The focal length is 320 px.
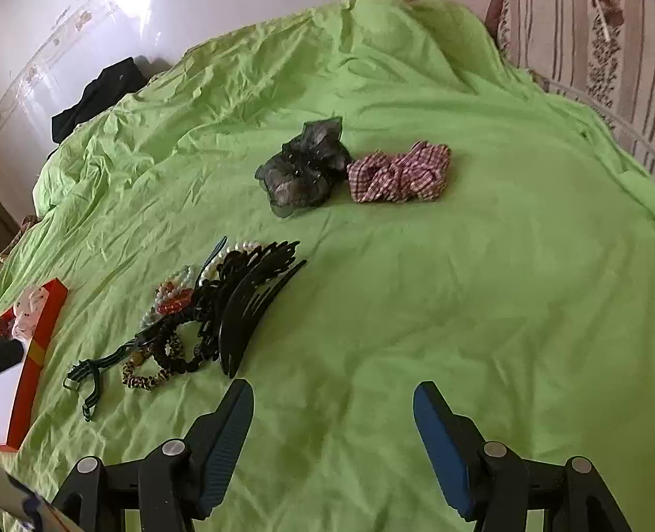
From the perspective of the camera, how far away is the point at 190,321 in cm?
24.2

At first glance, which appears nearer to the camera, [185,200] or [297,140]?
[297,140]

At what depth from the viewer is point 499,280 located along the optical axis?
0.185m

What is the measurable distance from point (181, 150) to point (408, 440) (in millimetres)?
552

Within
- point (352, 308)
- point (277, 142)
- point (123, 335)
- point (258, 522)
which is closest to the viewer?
point (258, 522)

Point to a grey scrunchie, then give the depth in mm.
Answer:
[305, 171], 279 mm

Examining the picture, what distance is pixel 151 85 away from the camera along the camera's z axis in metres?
0.498

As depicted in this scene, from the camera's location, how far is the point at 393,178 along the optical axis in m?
0.247

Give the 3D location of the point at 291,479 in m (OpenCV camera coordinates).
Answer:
(-0.020, 0.112, 0.137)

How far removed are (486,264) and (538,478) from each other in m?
0.160

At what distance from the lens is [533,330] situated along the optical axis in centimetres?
15.5

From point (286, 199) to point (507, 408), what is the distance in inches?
9.25

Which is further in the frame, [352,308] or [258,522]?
[352,308]

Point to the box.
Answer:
(33,360)

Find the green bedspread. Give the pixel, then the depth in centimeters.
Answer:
[518,268], 18.5 centimeters

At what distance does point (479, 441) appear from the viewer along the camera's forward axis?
0.071 m

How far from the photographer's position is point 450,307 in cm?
18.5

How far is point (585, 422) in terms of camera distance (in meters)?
0.102

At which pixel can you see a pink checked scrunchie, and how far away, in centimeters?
[398, 173], 24.8 centimeters

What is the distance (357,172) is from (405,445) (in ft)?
0.693

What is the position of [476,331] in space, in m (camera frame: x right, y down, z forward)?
(0.088, 0.037, 0.168)
